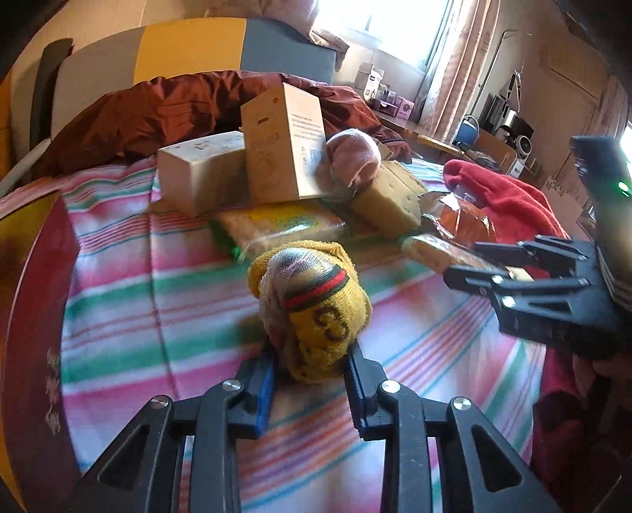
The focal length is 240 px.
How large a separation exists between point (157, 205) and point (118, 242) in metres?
0.052

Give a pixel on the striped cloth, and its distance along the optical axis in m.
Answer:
[138,284], 0.124 m

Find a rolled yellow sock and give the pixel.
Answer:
(316, 299)

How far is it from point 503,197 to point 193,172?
0.477 metres

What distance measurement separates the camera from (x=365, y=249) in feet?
0.677

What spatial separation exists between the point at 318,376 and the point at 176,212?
0.554ft

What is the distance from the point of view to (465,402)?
62 mm

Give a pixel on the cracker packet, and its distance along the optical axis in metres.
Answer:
(434,252), 0.168 metres

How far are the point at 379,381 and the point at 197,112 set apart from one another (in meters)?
0.361

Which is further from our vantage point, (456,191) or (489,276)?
(456,191)

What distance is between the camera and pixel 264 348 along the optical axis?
0.342 ft

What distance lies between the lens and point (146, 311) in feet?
0.377

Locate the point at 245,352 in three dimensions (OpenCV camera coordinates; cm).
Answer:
(-3.4, 4.0, 11.8)

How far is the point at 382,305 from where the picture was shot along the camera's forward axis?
0.165 meters

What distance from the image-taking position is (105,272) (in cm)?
12.2

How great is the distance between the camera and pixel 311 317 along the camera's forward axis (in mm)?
89

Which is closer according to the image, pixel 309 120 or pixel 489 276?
pixel 489 276

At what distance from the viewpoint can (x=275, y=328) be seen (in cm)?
9.7

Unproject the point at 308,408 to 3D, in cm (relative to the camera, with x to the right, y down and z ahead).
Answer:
(-0.1, 6.4, 10.5)

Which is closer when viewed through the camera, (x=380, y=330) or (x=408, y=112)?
(x=380, y=330)
